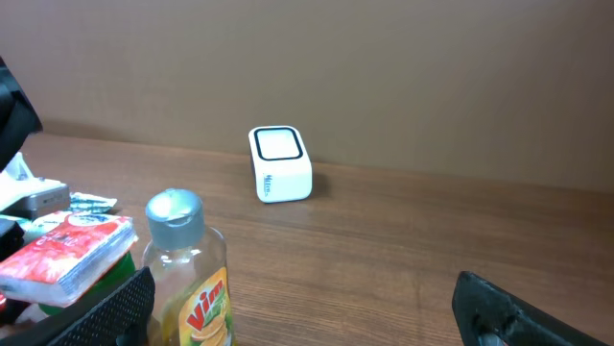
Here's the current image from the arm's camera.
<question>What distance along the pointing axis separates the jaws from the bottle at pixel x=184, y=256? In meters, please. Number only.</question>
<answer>0.076</answer>
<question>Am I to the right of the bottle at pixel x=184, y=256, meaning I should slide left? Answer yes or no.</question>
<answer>Yes.</answer>
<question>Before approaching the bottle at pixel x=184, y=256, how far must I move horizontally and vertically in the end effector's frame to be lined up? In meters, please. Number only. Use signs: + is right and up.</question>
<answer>-0.072, -0.051</answer>
